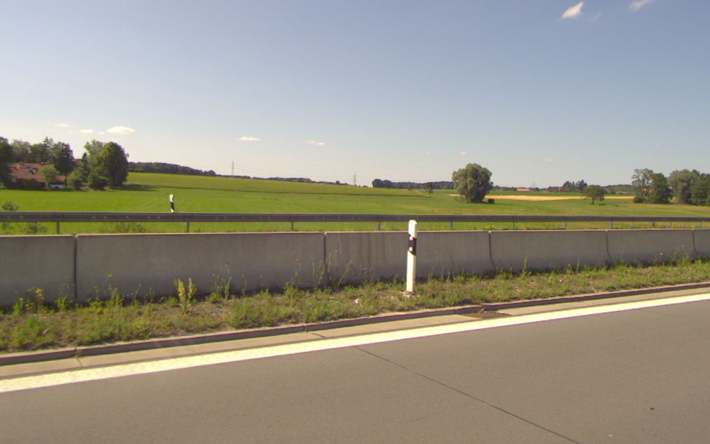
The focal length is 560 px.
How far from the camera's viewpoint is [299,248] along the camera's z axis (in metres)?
8.37

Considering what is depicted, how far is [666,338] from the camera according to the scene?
6.43 metres

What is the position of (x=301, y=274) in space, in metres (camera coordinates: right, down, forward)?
(-0.79, 0.74, 8.21)

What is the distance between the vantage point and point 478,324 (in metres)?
6.77

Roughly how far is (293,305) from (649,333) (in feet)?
13.7

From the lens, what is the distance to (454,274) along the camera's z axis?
31.1 feet

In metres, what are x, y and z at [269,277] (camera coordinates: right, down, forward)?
(-1.22, 0.76, 7.96)

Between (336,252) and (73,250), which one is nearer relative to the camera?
(73,250)

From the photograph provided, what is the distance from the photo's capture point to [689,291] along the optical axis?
10.2 metres

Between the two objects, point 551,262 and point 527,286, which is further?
point 551,262

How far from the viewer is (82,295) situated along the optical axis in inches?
258

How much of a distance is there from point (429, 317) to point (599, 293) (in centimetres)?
406

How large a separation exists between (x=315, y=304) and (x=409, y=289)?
1.78 meters

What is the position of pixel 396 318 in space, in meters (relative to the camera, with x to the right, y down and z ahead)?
(0.52, 1.18, 7.27)

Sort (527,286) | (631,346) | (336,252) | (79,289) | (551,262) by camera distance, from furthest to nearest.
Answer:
(551,262) > (527,286) > (336,252) > (79,289) > (631,346)

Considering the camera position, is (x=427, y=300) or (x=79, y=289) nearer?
(x=79, y=289)

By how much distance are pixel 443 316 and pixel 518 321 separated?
92 cm

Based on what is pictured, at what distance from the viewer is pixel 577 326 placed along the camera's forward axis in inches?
269

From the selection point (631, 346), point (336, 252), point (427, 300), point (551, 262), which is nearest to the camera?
point (631, 346)

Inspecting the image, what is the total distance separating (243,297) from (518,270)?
5.37m

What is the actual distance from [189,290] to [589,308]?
5520 mm

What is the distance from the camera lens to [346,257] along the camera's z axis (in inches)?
345

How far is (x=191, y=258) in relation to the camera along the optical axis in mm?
7436
